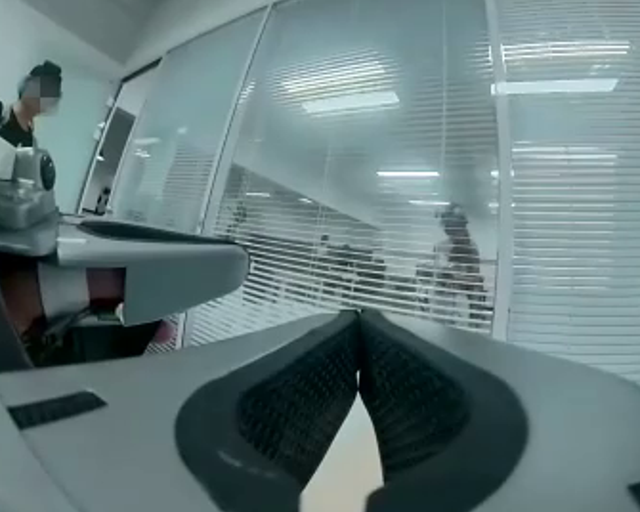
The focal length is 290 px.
[request] What depth would a depth sensor at the camera report for the surface at (335, 20)? No need to be exact.
[reply] 912 mm
[request] what's the real distance the surface at (178, 56) to the surface at (335, 20)
No need to be exact.
[reply] 1256 mm
[request] Estimate the camera's range to the surface at (554, 115). No need to be exact.
[reply] 534 mm
[request] Is the surface at (178, 56) out past 900 mm from the camera? (yes/no)
[reply] yes
[request] Is the surface at (602, 211) out past 900 mm from the camera? (yes/no)
[reply] no
[request] How far is the surface at (270, 117) from me, looking through this camera? No need to be exact.
[reply] 1028 mm
